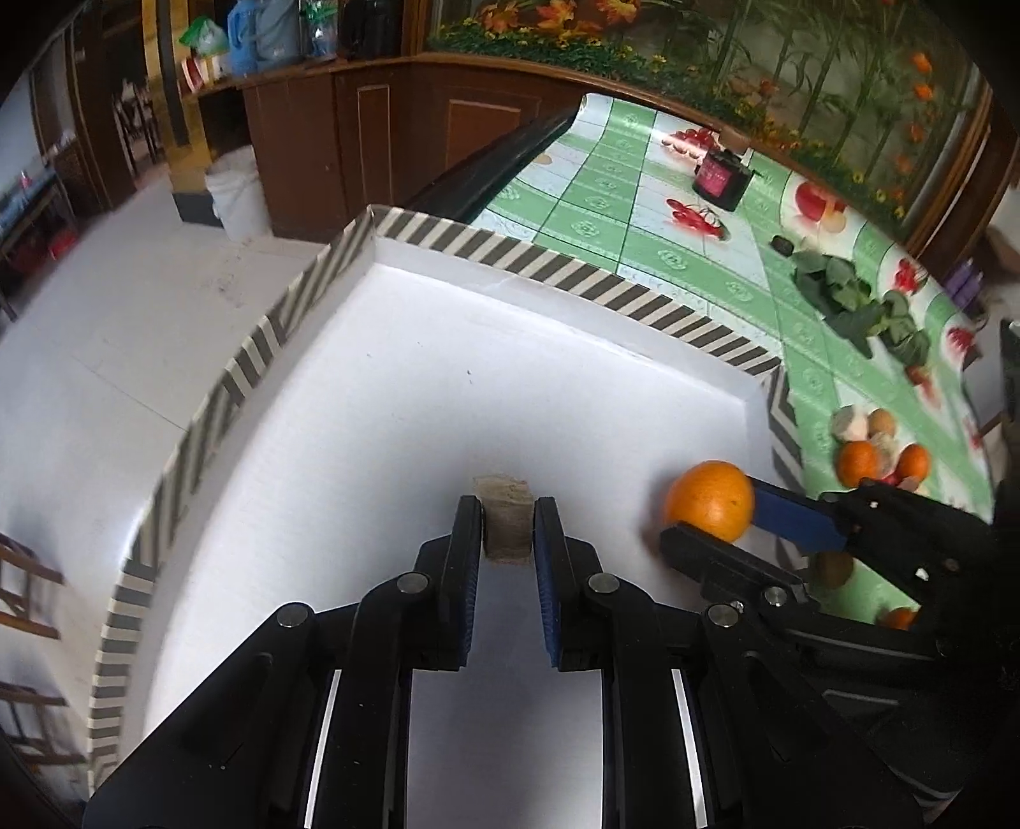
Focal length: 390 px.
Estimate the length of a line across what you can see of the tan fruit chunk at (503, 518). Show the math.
Physical span ≈ 2.9 cm
Edges: (503, 475), (503, 562)
Span in pixels = 562 - 475 = 87 px
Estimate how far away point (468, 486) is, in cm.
14.3
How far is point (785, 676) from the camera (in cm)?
4.5
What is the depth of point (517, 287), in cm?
18.3
